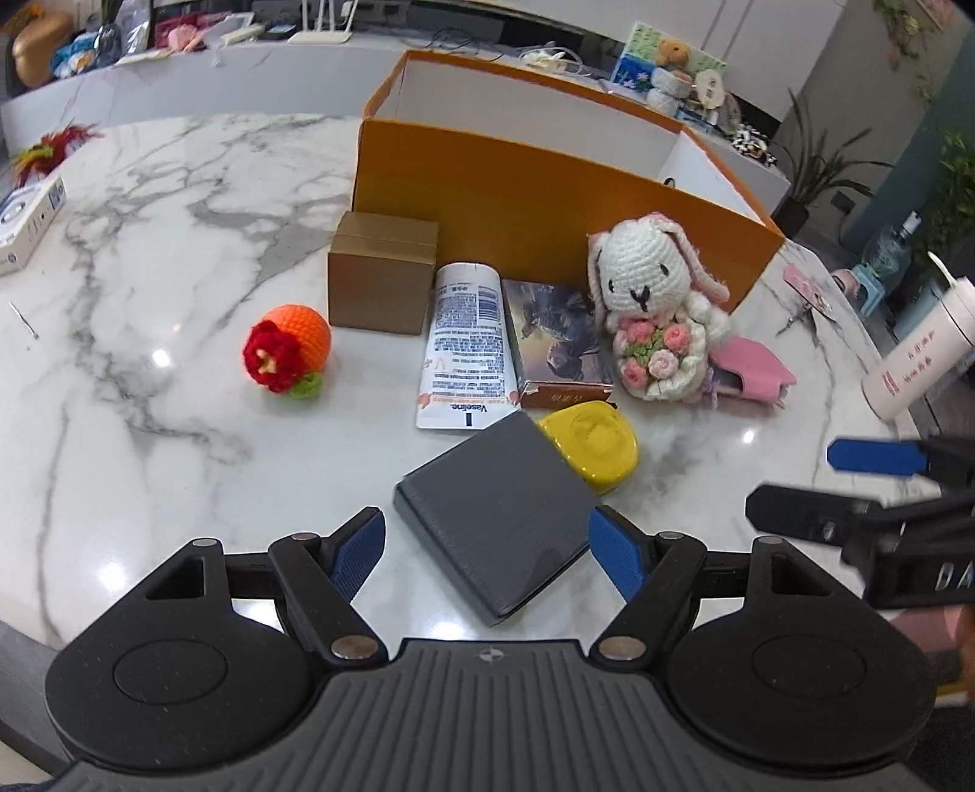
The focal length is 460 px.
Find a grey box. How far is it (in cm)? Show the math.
Position in the image: (500, 527)
Endpoints: (454, 447), (554, 580)
Apparent size = √((554 - 454)² + (580 - 447)²) = 166 px
True size ≈ 7.2 cm
Depth = focal length × true size / apparent size = 460 × 7.2 / 166 = 20.0 cm
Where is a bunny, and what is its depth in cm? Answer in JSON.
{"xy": [655, 305], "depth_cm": 24.3}
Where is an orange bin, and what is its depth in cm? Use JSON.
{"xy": [549, 201], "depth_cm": 24.7}
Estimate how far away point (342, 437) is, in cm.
22.5
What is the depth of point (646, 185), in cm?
23.5
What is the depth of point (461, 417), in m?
0.24
